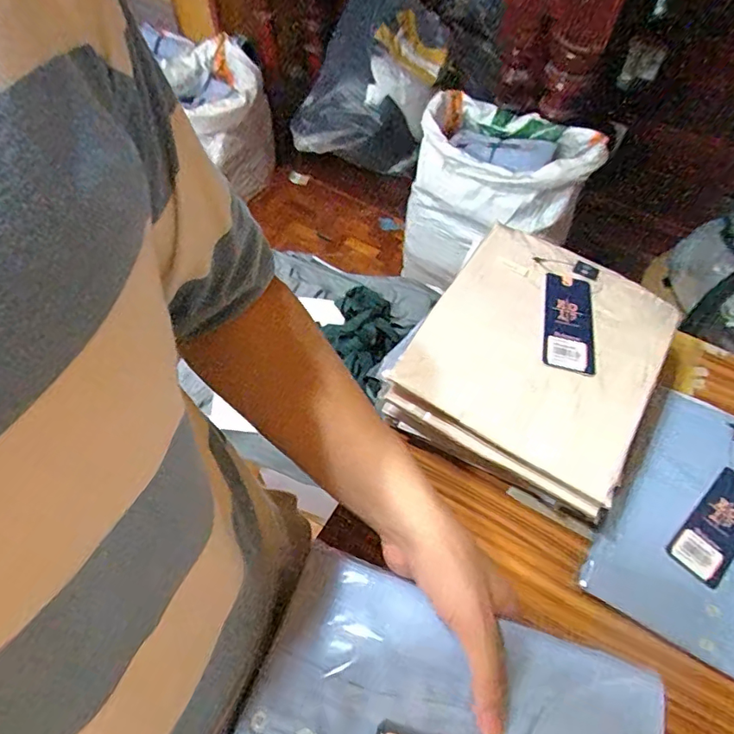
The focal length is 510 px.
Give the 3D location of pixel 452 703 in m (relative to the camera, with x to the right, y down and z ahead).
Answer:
(0.053, 0.209, 0.318)

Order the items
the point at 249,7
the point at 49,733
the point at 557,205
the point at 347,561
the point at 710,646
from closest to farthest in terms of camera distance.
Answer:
the point at 49,733 → the point at 347,561 → the point at 710,646 → the point at 557,205 → the point at 249,7

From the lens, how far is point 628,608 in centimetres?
44.5

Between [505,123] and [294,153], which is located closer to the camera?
[505,123]

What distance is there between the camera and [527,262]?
1.741 ft

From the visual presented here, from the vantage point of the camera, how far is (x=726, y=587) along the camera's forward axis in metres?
0.442

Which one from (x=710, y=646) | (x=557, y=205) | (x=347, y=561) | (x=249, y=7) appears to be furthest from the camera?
(x=249, y=7)

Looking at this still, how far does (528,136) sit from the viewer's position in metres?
1.298

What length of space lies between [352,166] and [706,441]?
5.295 feet

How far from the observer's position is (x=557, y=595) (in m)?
0.459

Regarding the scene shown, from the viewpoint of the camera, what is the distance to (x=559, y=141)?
4.025 ft

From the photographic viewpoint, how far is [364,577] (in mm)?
369

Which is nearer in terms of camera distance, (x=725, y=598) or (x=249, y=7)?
(x=725, y=598)

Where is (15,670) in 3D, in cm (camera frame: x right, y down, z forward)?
(-15.3, 13.3, 22.4)

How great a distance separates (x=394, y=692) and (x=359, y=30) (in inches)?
72.62

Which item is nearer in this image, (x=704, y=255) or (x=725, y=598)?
(x=725, y=598)

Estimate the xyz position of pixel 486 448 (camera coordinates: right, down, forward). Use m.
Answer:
(0.107, 0.073, 0.458)

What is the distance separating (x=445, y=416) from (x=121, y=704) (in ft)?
1.023

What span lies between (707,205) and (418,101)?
94.6 cm

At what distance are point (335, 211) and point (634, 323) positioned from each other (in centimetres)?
149.1

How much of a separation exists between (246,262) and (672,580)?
44.7 centimetres

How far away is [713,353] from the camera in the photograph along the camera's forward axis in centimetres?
58.9

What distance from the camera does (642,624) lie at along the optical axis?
1.441 ft
